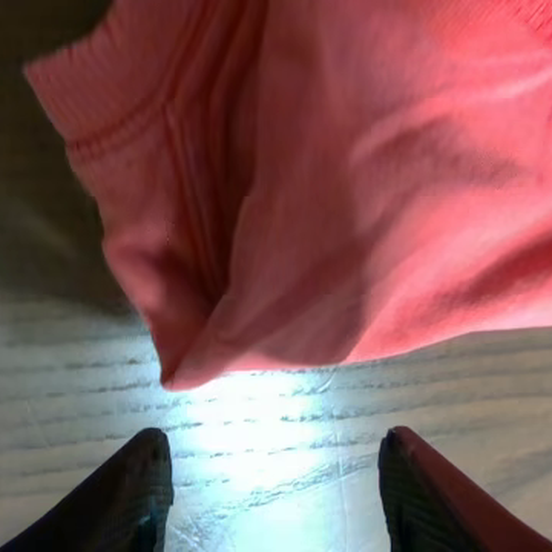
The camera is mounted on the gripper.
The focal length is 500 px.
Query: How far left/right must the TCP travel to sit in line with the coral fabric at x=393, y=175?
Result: right: 1 in
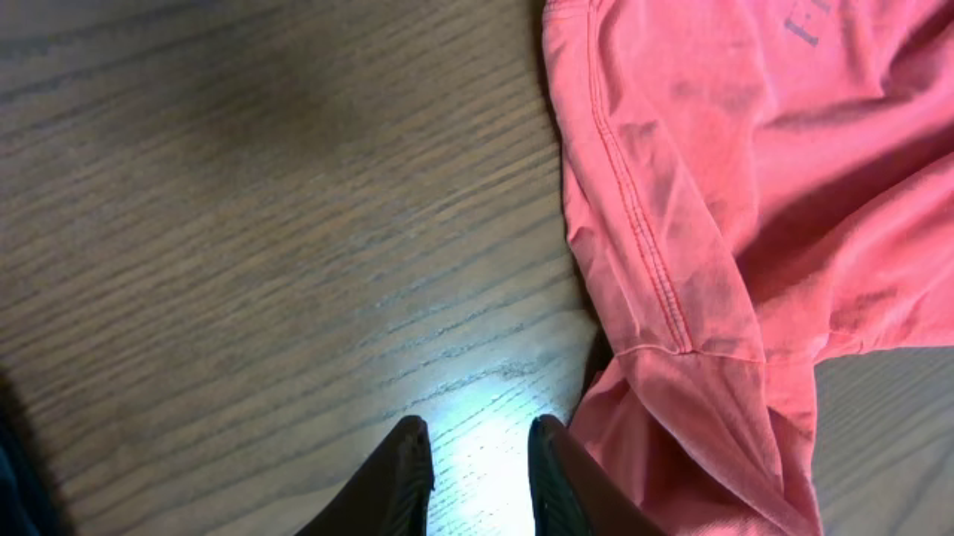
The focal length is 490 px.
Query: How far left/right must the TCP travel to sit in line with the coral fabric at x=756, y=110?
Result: right: 5 in
